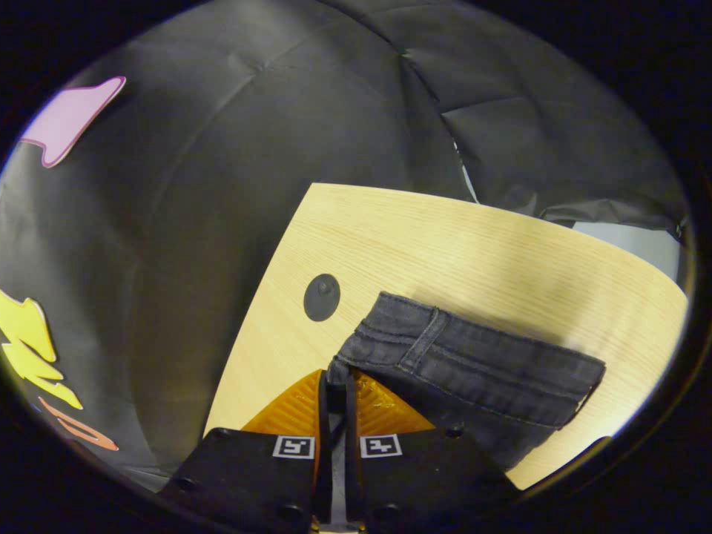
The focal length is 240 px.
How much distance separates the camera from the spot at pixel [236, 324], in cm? 36.1 centimeters
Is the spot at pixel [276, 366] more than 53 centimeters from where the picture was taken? No
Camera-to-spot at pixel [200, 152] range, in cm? 23.5 centimeters
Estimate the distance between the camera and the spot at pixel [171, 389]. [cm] 28.3 centimeters
